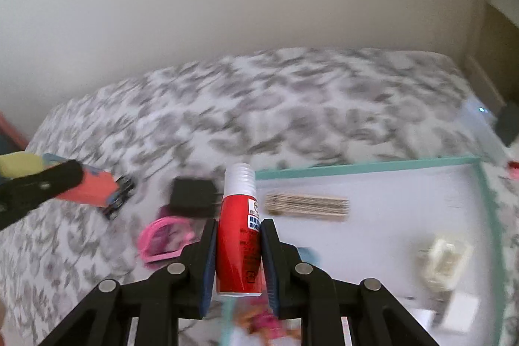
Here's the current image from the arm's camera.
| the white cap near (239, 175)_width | 17 millimetres |
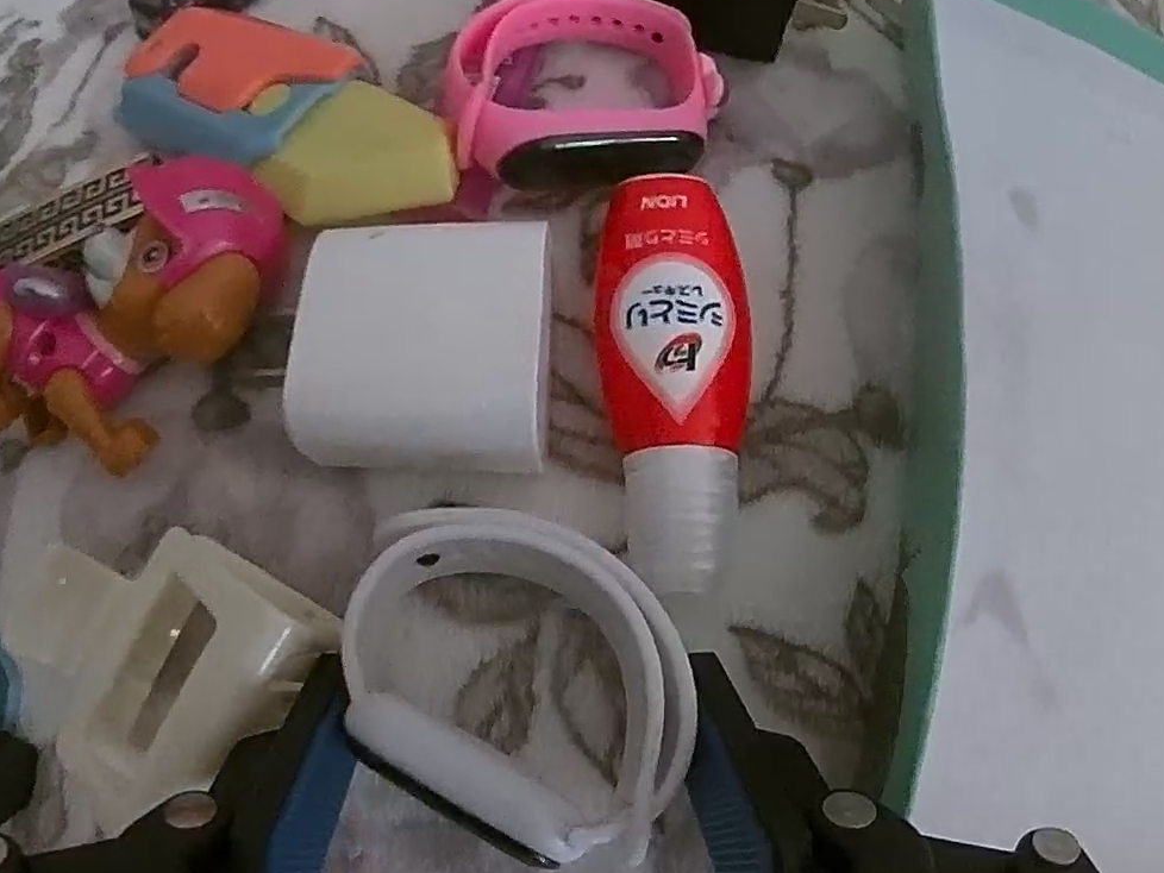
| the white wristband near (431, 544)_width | 56 millimetres |
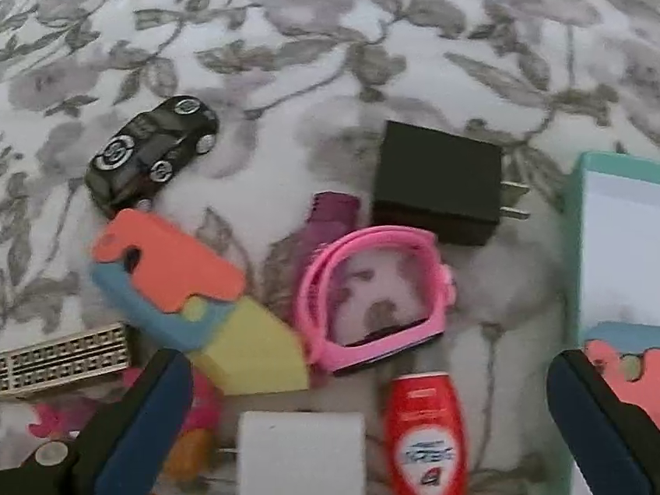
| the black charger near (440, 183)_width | 44 millimetres |
